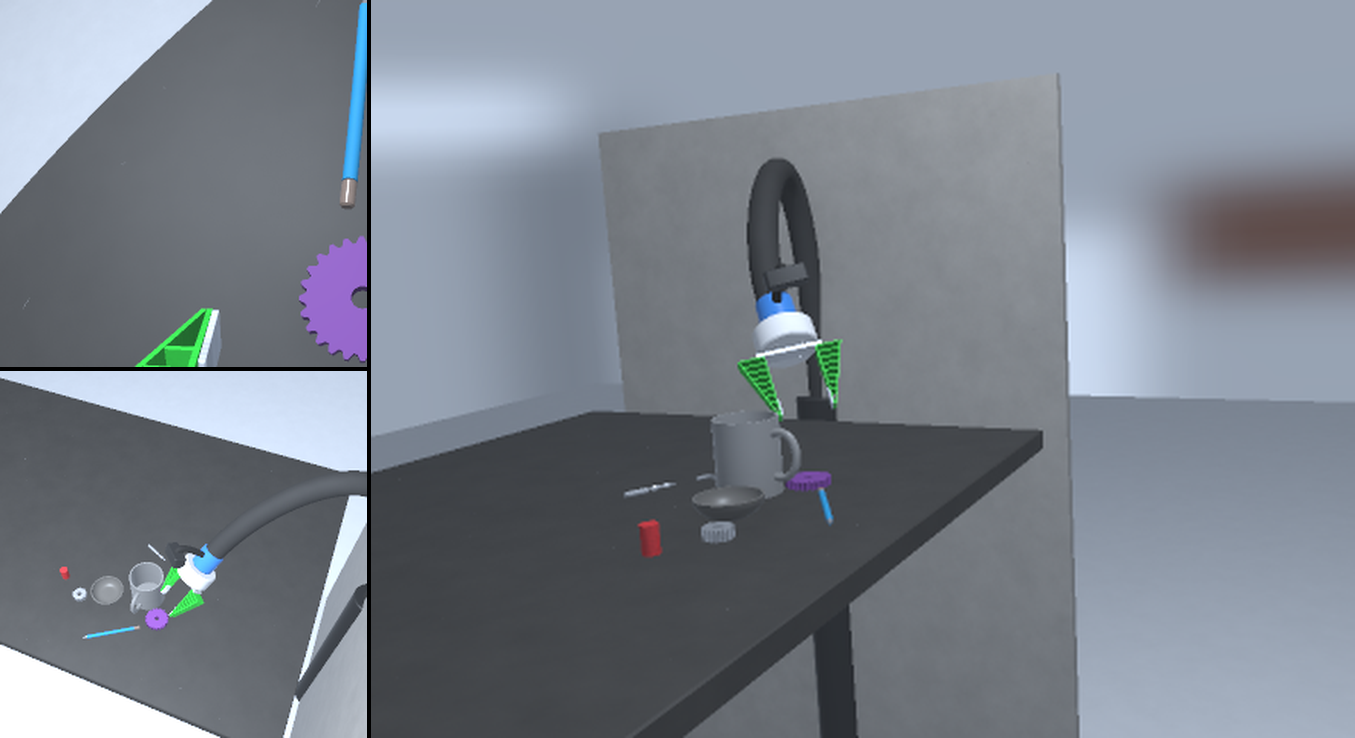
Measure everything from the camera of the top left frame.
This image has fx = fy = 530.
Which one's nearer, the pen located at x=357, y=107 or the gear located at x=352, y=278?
The closer one is the gear.

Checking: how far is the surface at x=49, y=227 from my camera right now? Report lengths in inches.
Somewhere near 11.8 in.

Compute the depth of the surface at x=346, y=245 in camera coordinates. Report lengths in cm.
That's 23.1 cm.

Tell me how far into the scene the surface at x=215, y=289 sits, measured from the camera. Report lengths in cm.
Around 25.4 cm.

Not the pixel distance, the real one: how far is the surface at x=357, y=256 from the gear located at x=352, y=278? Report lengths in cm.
1.1 cm

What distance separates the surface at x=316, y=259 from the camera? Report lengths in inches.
Depth: 9.6 in.

